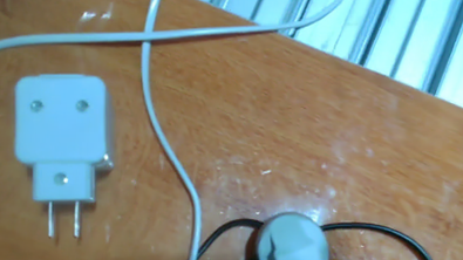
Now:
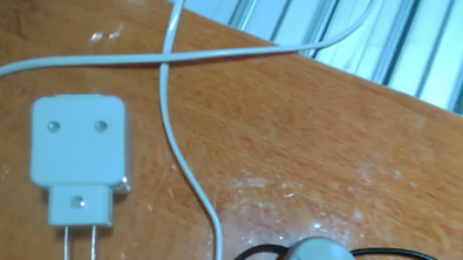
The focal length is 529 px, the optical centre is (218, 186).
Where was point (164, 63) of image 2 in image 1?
[146, 42]
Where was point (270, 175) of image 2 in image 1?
[247, 152]
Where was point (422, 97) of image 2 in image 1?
[397, 77]
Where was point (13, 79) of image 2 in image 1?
out of view
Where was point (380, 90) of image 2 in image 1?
[356, 70]
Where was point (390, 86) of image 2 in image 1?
[367, 65]
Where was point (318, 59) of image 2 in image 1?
[296, 38]
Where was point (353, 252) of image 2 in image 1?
[324, 227]
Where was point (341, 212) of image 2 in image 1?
[315, 188]
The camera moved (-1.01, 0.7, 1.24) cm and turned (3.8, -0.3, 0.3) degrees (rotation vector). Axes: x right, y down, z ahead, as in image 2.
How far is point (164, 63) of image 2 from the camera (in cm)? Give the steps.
Same point in image 1: (146, 42)
Lens distortion: small
Without the rotation = (146, 42) rotated by (-3.8, 0.3, -0.3) degrees = (149, 80)
Disparity in y = 80 - 63 = 17 px
Pixels from centre = 80 - 186 = -106 px
Depth = (focal length * move down - pixels from centre * move ahead) / disparity = (529 * 0.7 - (-106) * 1.24) / 17 = (370.3 - (-131.44)) / 17 = 501.74 / 17 = 29.5 cm
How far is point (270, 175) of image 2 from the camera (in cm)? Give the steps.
Same point in image 1: (247, 152)
Lens distortion: small
Without the rotation = (247, 152) rotated by (-3.8, 0.3, -0.3) degrees = (250, 187)
Disparity in x = 250 - 270 = -20 px
Pixels from centre = 250 - 218 = 32 px
Depth = (focal length * move right - pixels from centre * move ahead) / disparity = (529 * (-1.01) - 32 * 1.24) / (-20) = (-534.29 - 39.68) / (-20) = -573.97 / (-20) = 28.7 cm
